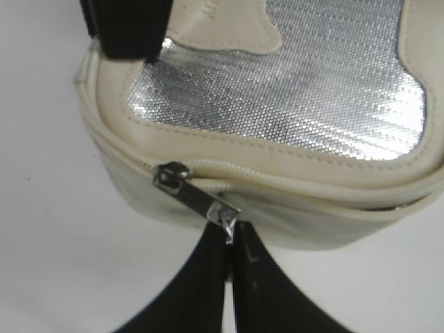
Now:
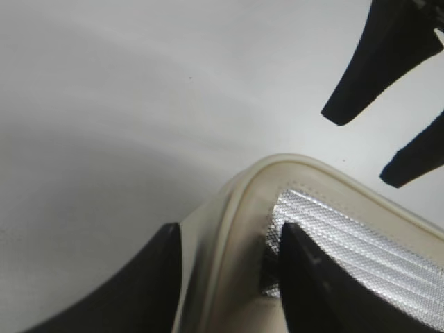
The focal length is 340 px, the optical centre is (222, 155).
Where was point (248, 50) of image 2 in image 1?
out of view
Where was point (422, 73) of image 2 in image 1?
out of view
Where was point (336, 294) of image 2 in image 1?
on the gripper
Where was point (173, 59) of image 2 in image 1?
out of view
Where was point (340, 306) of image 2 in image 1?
on the gripper
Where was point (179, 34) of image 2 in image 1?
out of view
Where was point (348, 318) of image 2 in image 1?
on the gripper
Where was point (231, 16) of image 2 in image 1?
out of view
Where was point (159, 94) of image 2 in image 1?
out of view
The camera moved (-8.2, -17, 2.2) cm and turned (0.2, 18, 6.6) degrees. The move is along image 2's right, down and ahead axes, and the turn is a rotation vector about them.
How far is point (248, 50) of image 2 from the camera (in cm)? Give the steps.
Match in image 1: out of view, so can't triangulate
Depth ≈ 32.8 cm
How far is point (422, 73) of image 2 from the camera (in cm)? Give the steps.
Match in image 1: out of view, so can't triangulate
Depth ≈ 39.2 cm
